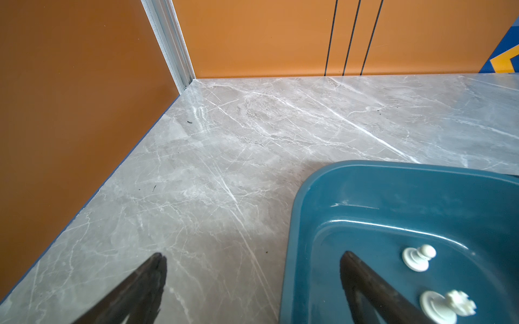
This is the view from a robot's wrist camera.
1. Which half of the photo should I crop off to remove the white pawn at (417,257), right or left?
right
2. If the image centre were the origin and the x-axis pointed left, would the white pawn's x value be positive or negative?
negative
